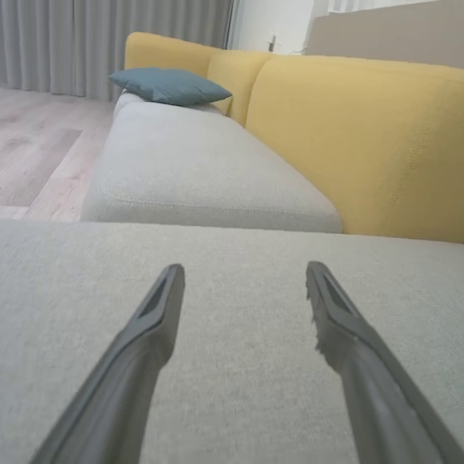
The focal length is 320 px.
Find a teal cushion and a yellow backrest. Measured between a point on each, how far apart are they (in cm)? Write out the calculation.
Teal cushion: pixel (178, 87), depth ~ 154.9 cm
Yellow backrest: pixel (396, 133), depth ~ 65.4 cm
Difference across the image ~ 83.8 cm
Depth difference = 154.9 - 65.4 = 89.5 cm
Distance = sqrt(difference across the image**2 + depth difference**2) = sqrt(83.8**2 + 89.5**2) = 122.6 cm
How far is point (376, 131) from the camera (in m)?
0.71
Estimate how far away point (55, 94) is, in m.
3.12
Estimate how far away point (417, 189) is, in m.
0.66
